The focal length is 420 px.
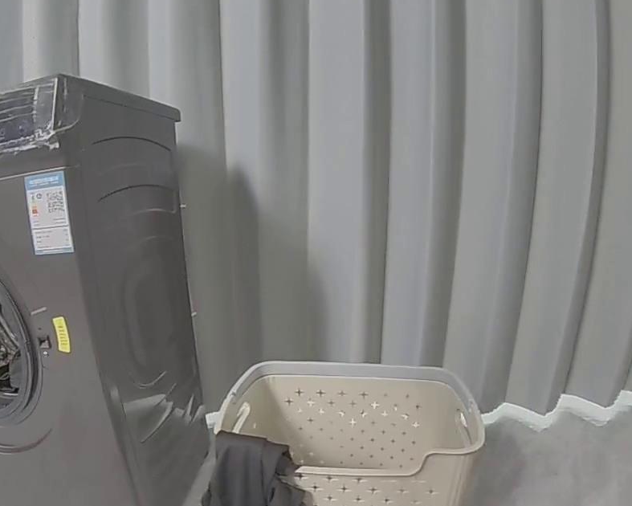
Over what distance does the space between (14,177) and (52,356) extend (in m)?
0.272

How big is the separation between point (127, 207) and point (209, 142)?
44.7 centimetres

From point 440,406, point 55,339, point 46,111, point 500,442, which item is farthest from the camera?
point 500,442

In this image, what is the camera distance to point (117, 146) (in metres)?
0.639

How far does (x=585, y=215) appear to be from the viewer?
0.989 meters

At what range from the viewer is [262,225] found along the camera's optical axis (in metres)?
1.041

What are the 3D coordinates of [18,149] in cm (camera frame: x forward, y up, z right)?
(49.9, 15.5, -39.9)

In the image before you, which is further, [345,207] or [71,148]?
[345,207]

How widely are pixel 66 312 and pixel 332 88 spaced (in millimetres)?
783

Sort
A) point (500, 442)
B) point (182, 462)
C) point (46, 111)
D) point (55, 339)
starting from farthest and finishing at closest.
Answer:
point (500, 442)
point (182, 462)
point (55, 339)
point (46, 111)

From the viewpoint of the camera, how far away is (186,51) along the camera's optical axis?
0.985 metres

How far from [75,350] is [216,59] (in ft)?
2.660

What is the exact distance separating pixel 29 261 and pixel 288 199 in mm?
652

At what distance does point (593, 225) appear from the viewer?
1015mm

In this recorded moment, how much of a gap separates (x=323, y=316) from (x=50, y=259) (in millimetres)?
748

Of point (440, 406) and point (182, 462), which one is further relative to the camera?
point (182, 462)

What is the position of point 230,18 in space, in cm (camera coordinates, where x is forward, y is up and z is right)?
(100.6, 60.1, -21.1)

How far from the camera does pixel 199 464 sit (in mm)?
917

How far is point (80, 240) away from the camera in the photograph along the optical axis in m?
0.541

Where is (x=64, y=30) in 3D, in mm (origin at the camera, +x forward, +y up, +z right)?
(1021, 648, -688)

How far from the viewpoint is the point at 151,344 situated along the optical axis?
0.732 metres

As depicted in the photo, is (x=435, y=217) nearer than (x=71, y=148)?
No

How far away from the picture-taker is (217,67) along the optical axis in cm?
105.0
